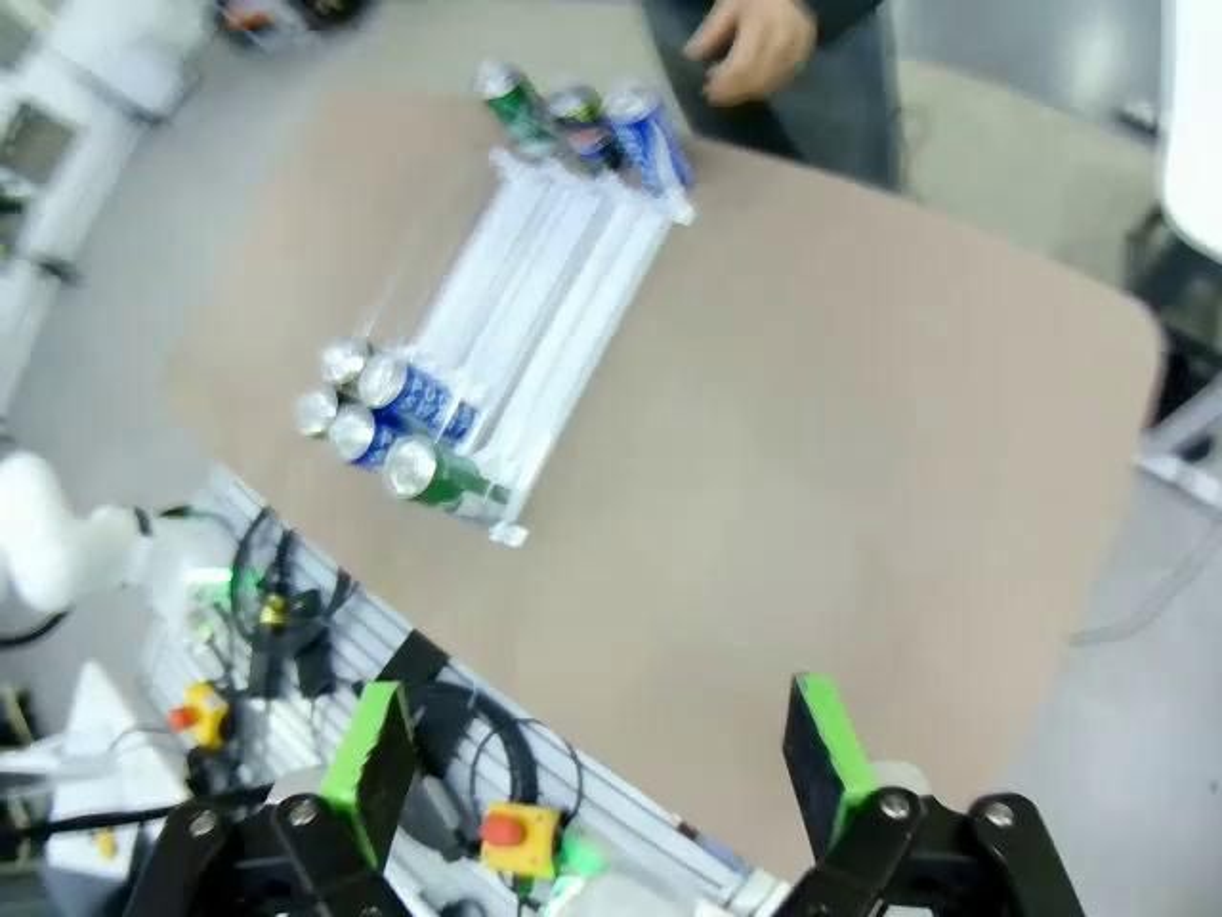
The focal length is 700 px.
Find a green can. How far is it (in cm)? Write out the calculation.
Pixel: (422, 472)
Edges: (438, 507), (453, 454)
Span in pixels = √((453 - 438)² + (507 - 454)²) = 55 px
Real span ≈ 4.6 cm
Distance = focal length × real span / span in pixels = 700 × 4.6 / 55 = 58.5 cm
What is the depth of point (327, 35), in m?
2.508
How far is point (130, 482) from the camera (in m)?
2.369
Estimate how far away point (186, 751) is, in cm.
95.8
